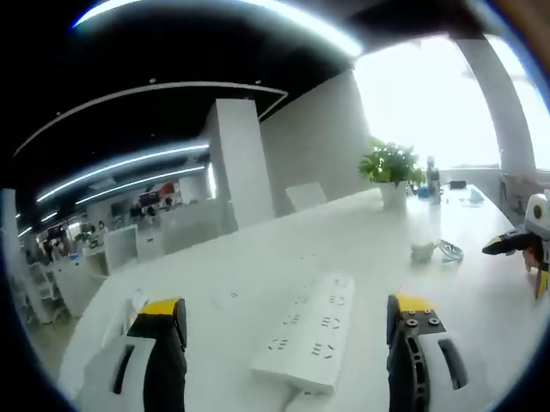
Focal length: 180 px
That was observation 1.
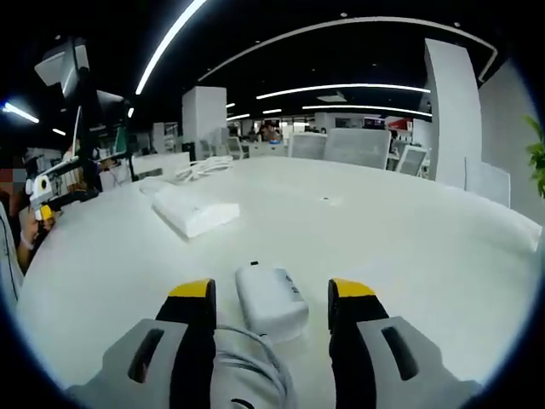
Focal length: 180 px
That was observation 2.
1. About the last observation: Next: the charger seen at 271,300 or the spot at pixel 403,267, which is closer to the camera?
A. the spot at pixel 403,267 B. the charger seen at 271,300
B. the charger seen at 271,300
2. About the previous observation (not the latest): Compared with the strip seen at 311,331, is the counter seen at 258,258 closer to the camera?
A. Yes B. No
B. No
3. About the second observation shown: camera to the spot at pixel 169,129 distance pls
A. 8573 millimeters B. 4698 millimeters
B. 4698 millimeters
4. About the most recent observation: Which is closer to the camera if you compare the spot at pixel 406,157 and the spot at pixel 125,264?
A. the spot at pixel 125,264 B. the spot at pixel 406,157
A. the spot at pixel 125,264
